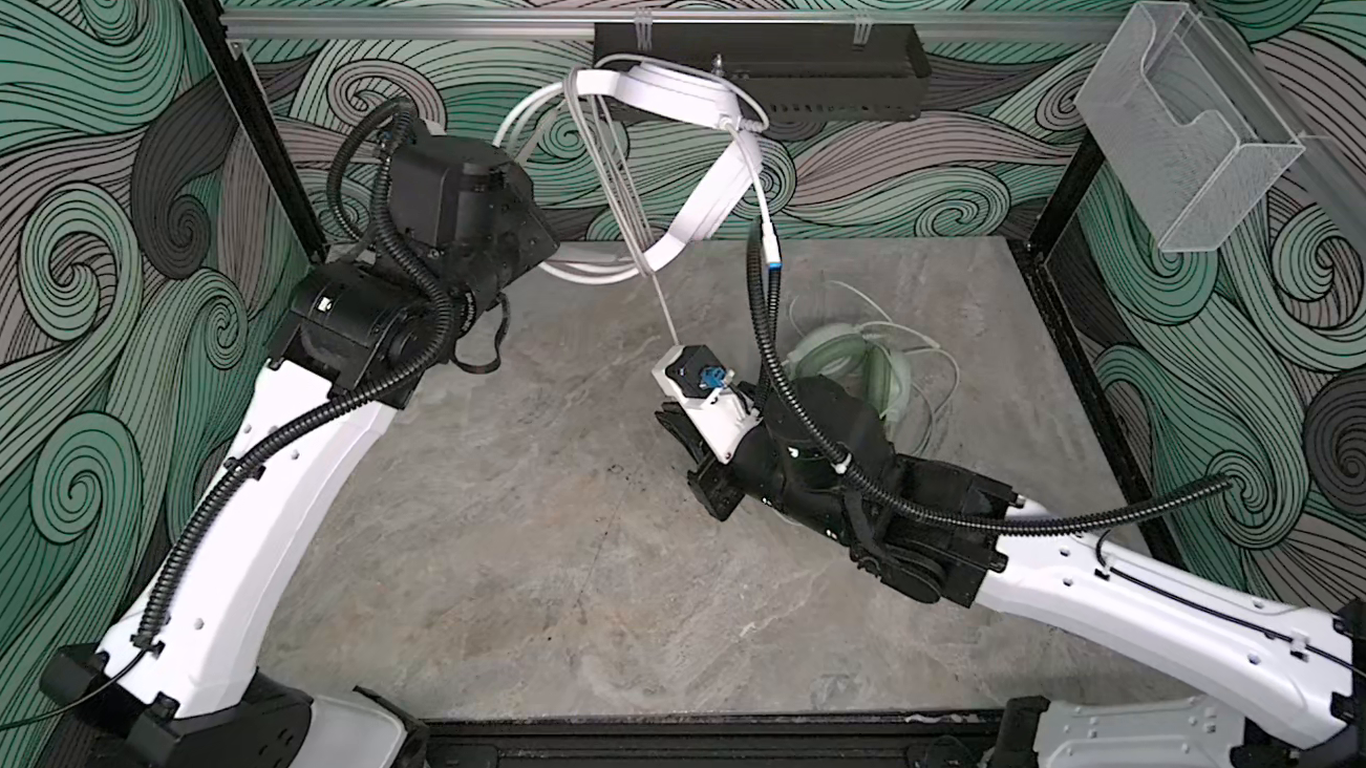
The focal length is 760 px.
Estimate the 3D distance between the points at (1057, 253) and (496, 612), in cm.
104.4
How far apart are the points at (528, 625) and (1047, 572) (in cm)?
58.0
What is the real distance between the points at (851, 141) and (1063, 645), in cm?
71.6
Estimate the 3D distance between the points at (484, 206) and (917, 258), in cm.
95.3
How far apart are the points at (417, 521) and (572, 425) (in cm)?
22.9
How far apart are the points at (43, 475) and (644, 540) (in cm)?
61.4
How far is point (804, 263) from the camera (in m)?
1.237
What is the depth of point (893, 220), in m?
1.265
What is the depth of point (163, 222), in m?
0.895
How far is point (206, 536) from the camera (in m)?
0.395
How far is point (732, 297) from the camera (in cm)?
118.7
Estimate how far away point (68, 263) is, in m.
0.751
